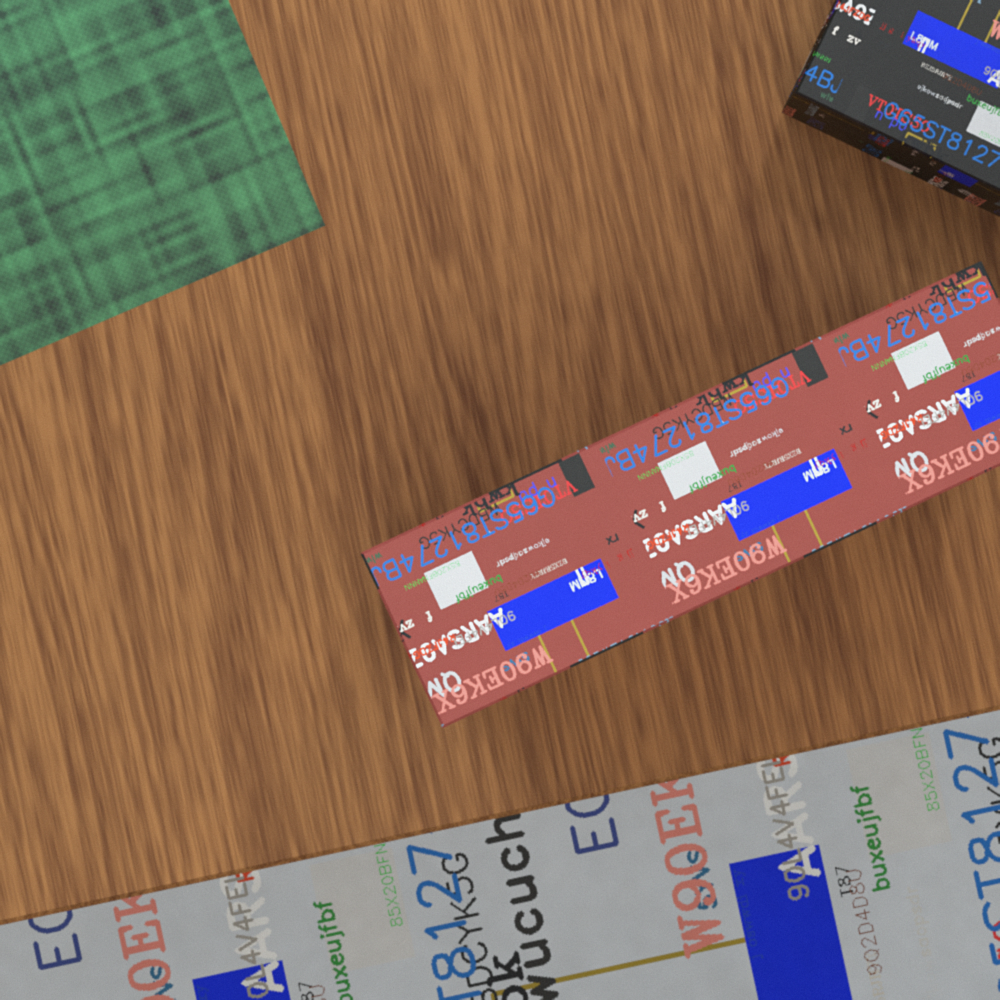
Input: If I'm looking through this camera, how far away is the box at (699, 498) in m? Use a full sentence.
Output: Looking through the camera, the box at (699, 498) is about 1.14 m away.
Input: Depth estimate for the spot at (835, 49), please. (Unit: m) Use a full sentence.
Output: The distance between the lens and the spot at (835, 49) is 1.34 m.
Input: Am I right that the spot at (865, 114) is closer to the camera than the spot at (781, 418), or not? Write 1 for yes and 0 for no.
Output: 0
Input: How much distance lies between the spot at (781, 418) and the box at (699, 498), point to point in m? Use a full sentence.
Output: The Euclidean distance from the spot at (781, 418) to the box at (699, 498) measures 0.03 m.
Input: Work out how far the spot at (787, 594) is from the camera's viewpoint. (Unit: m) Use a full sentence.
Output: From where the picture was taken, the spot at (787, 594) is about 1.40 m away.
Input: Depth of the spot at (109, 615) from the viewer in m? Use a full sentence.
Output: The spot at (109, 615) lies at roughly 1.40 m from the camera.
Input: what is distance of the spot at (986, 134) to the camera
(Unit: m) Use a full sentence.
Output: From where the picture was taken, the spot at (986, 134) is about 1.34 m away.
